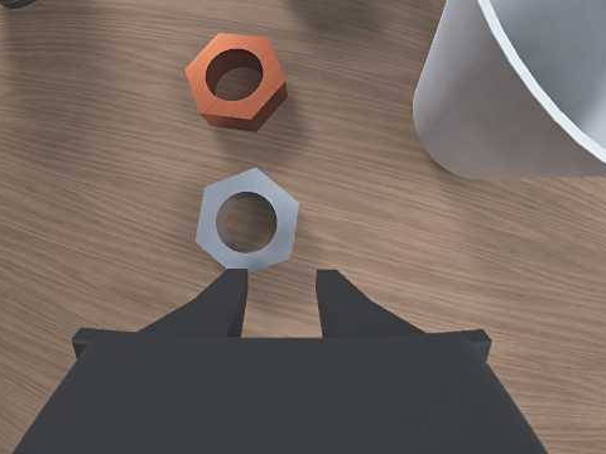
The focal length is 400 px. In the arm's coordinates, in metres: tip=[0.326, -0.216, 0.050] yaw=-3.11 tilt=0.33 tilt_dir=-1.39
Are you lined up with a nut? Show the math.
Nut: pixel (219, 212)
Spot straight below the gripper: (287, 268)
Error right in the picture ≈ -0.027 m
Error up in the picture ≈ 0.024 m
Picture right, in the arm's axes = (cos(yaw), sin(yaw)) = (cos(-3.11), sin(-3.11)) = (-1.000, -0.032)
Picture up, in the arm's axes = (-sin(yaw), cos(yaw)) = (0.032, -1.000)
Move = error right * picture right + error up * picture up = -0.027 * (-1.000, -0.032) + 0.024 * (0.032, -1.000) = (0.028, -0.023) m
Goal = tip + move = (0.326, -0.216) + (0.028, -0.023) = (0.354, -0.239) m
Distance to move = sqrt(0.028^2 + (-0.023)^2) = 0.036 m
Lined up (within 0.02 m)? 0.036 >= 0.02, so no
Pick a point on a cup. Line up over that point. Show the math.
Cup: pixel (577, 67)
Spot straight below the gripper: (287, 268)
Error right in the picture ≈ 0.122 m
Error up in the picture ≈ 0.082 m
Picture right, in the arm's axes = (cos(yaw), sin(yaw)) = (cos(-3.11), sin(-3.11)) = (-1.000, -0.032)
Picture up, in the arm's axes = (-sin(yaw), cos(yaw)) = (0.032, -1.000)
Move = error right * picture right + error up * picture up = 0.122 * (-1.000, -0.032) + 0.082 * (0.032, -1.000) = (-0.119, -0.086) m
Goal = tip + move = (0.326, -0.216) + (-0.119, -0.086) = (0.207, -0.302) m
Distance to move = sqrt((-0.119)^2 + (-0.086)^2) = 0.147 m
Already lined up (within 0.02 m)? 0.147 >= 0.02, so no
